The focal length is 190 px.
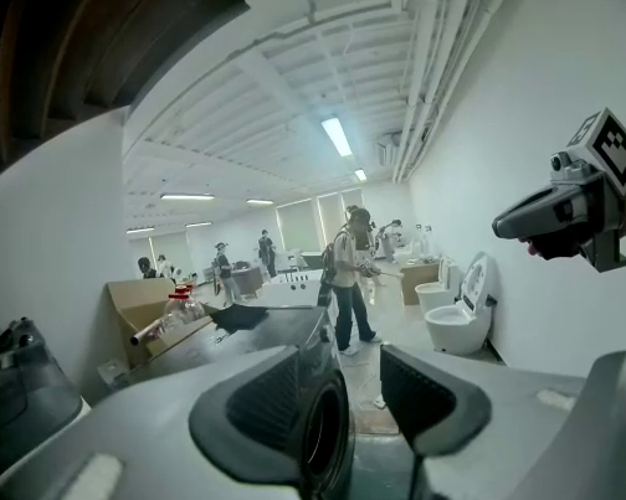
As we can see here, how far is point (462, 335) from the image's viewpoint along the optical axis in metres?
1.275

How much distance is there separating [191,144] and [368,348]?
3.330 m

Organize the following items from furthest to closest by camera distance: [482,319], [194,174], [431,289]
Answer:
1. [194,174]
2. [431,289]
3. [482,319]

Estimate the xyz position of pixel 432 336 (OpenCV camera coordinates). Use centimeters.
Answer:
(117.0, 87.3, 151.9)

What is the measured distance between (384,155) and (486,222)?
7.964 ft

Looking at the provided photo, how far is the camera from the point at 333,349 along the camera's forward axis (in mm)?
661

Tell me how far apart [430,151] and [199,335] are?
349.3 cm

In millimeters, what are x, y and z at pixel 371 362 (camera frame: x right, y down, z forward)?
(581, 1171, 1677)

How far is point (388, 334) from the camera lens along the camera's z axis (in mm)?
2092

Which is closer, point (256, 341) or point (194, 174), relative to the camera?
point (256, 341)

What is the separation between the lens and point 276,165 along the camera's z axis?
3.469 metres

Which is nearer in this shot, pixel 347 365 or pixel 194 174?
pixel 347 365

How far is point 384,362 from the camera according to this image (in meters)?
0.086

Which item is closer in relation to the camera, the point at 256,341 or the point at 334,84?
the point at 256,341

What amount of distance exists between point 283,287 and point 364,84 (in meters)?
3.181

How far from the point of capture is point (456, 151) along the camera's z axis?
1586 millimetres

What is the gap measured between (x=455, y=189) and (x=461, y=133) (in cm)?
71.6

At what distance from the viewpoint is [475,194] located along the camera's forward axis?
4.594 feet

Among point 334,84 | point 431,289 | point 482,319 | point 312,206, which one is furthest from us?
point 312,206

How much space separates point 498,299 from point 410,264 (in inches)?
58.47

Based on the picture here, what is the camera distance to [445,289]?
6.625ft

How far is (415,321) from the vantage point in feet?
7.105

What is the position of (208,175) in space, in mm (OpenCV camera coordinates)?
(-1901, -1326, 3090)
